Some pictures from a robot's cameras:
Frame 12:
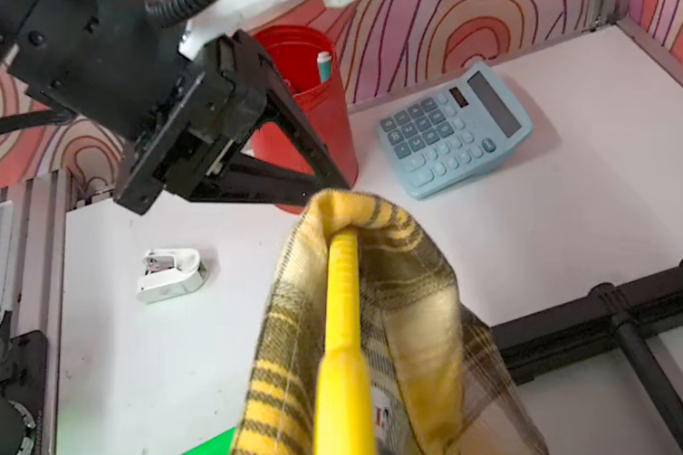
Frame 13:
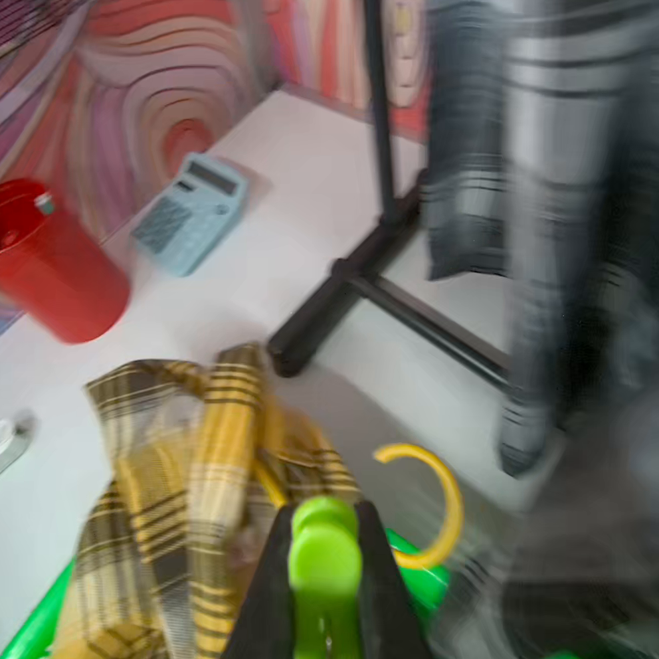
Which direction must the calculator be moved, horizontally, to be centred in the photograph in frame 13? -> Right.
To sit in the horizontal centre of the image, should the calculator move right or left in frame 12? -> Left.
